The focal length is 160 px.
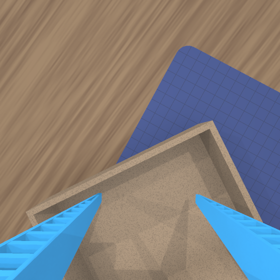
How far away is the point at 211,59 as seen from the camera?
166mm

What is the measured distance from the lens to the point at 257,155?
0.167 m

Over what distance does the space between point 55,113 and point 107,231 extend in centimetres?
14.0

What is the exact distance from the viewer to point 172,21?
6.61 inches

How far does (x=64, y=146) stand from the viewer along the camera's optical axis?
17.5cm

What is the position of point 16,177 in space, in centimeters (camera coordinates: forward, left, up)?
(17.7, 13.8, -4.1)

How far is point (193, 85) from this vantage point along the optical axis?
168 mm

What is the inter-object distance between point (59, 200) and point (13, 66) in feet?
0.508

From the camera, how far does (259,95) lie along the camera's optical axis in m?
0.165

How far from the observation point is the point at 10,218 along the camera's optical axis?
178 millimetres

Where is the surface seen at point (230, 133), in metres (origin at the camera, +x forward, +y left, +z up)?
(0.167, -0.095, 0.007)

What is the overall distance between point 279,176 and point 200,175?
83 millimetres

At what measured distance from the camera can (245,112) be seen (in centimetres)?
16.6

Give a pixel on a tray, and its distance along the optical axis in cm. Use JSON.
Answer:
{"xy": [157, 213], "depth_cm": 16.8}

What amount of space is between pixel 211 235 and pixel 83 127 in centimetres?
17.8
